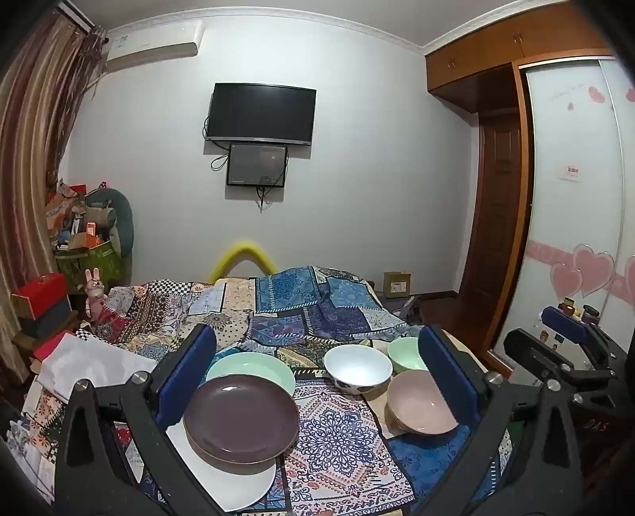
<question>Depth of the brown plate at (x=241, y=421) from the viewer?</question>
<answer>33.3 cm</answer>
<question>Does the camera see the patchwork cloth at (x=337, y=437) at a greater distance than the green plate at (x=258, y=367)? Write 1 for yes and 0 for no.</question>
<answer>0</answer>
<question>How far is the white bowl at (x=357, y=367) from me, looking through this camera?</question>
<answer>51.1 cm</answer>
<question>Give me the depth of the pink bowl at (x=421, y=405).</question>
<answer>38.5 cm</answer>
<question>Depth to the green bowl at (x=407, y=353), please.</question>
<answer>54.8 cm</answer>
<question>Would point (x=364, y=378) be more than 24 cm from the camera in this shot? Write 1 for yes and 0 for no.</question>
<answer>1</answer>
